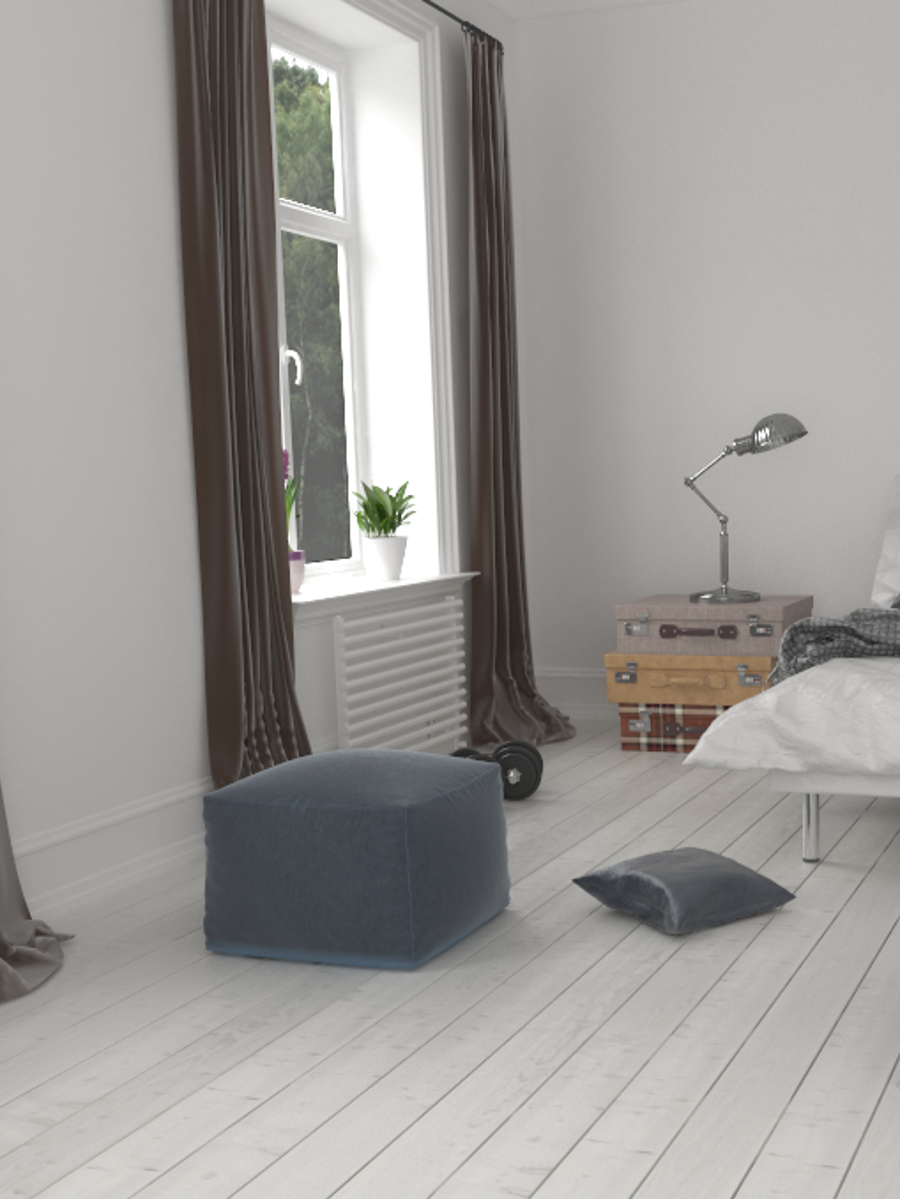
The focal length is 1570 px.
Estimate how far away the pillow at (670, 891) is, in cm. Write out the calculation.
Endpoints: (575, 878), (792, 899)
Actual size ≈ 52.3 cm
Size in the image = √((792 − 575)² + (899 − 878)²) = 218 px
Distance = focal length × actual size ÷ size in the image = 1570 × 52.3 ÷ 218 = 376.7 cm
